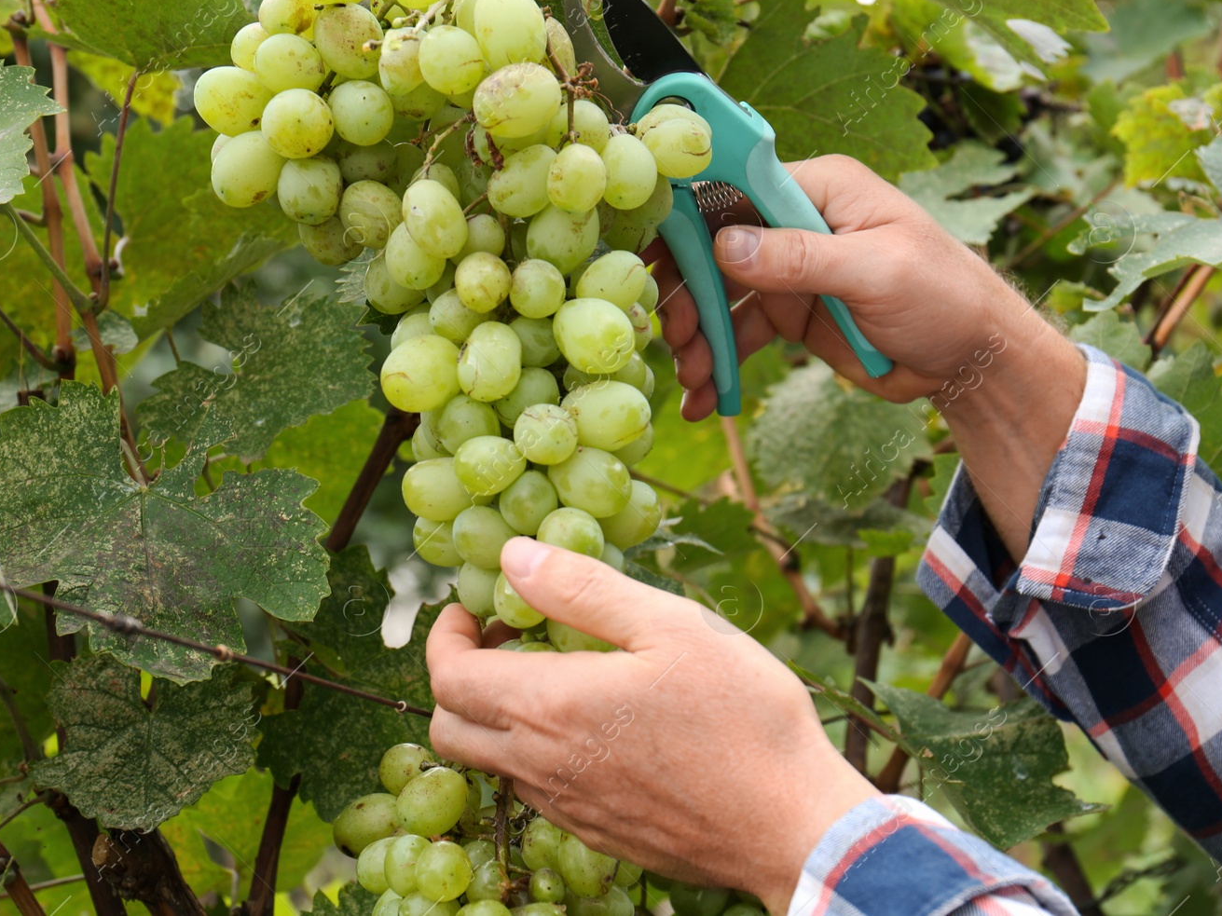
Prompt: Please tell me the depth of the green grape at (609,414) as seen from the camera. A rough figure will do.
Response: 50 centimetres

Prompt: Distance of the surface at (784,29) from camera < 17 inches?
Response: No

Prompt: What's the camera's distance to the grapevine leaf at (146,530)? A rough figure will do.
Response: 55 centimetres

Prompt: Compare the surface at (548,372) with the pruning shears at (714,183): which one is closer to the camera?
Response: The surface at (548,372)

